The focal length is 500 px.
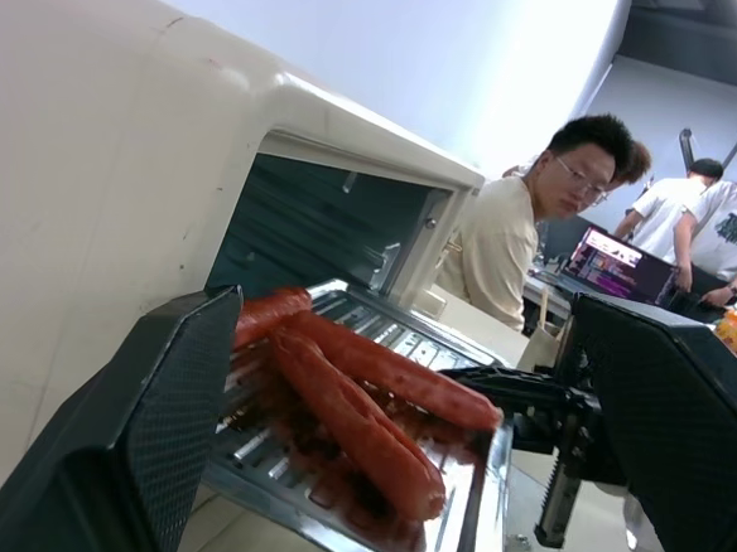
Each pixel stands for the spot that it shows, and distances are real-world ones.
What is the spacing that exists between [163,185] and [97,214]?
0.054 ft

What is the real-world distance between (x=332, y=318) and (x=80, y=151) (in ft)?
0.675

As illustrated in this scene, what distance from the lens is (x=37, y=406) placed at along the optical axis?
0.113 metres

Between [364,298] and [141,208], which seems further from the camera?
[364,298]

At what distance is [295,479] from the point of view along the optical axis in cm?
15.4

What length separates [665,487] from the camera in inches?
2.77

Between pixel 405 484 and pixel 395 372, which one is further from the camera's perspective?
pixel 395 372

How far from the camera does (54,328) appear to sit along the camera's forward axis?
10.7cm

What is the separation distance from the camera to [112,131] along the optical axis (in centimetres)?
9.8

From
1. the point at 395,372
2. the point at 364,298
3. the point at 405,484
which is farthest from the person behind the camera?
the point at 364,298

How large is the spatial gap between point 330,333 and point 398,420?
0.049 metres

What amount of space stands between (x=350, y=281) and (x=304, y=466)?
0.228m

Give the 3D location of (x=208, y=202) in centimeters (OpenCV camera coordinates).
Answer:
(-3.1, -1.4, 9.6)

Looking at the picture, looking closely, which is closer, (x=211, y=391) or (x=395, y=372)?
(x=211, y=391)

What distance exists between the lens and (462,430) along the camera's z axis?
0.211m

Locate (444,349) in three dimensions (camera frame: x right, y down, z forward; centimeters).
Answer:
(4.8, 4.6, 31.2)

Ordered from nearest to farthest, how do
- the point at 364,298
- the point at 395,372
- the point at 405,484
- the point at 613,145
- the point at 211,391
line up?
the point at 211,391 < the point at 405,484 < the point at 395,372 < the point at 364,298 < the point at 613,145

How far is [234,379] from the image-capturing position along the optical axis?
18.7 centimetres

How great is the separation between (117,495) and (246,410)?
0.387ft

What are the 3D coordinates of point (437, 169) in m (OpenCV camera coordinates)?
(0.032, -0.050, 0.235)

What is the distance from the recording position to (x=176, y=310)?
8.6 centimetres

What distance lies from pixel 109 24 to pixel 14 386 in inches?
3.24

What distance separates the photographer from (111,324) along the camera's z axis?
104 mm
